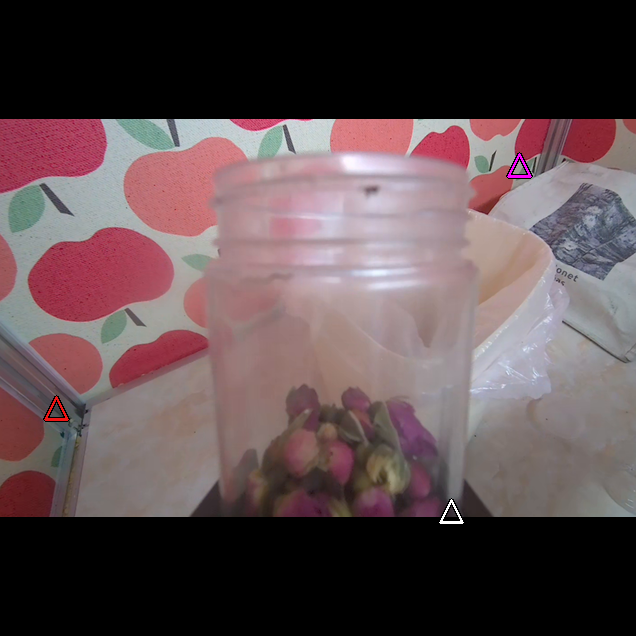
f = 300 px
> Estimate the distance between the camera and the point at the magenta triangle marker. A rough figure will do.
74 centimeters
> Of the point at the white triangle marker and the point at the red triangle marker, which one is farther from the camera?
the point at the red triangle marker
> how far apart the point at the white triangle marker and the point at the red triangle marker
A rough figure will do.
68 centimeters
